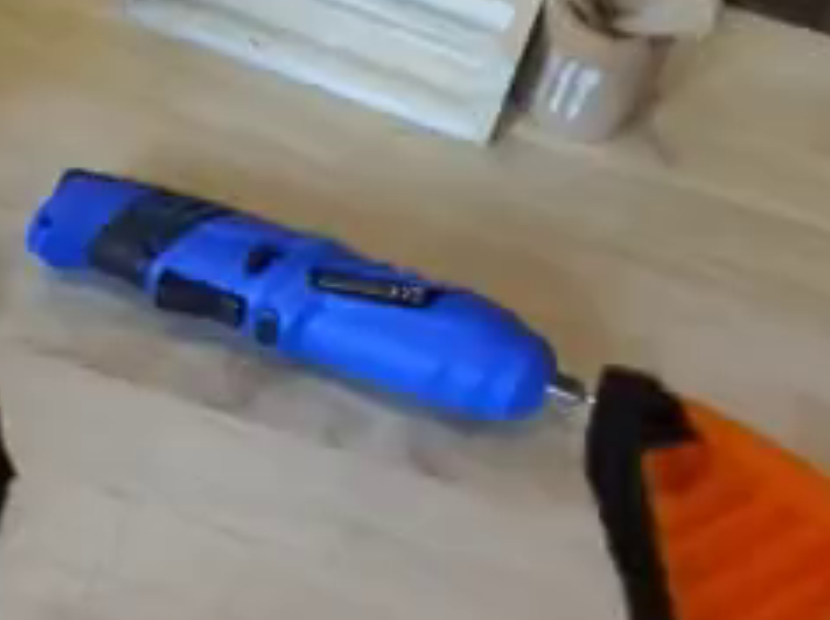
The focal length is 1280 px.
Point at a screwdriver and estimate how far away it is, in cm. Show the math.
Pixel: (292, 299)
Opposite edges: (287, 360), (329, 241)
Size in the image = √((329 − 287)² + (360 − 241)²) = 126 px
True size ≈ 4.8 cm
Distance from the camera = focal length × true size ÷ size in the image = 1280 × 4.8 ÷ 126 = 48.8 cm
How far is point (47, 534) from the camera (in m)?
0.460
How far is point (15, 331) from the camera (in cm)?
50.2
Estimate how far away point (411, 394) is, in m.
0.501
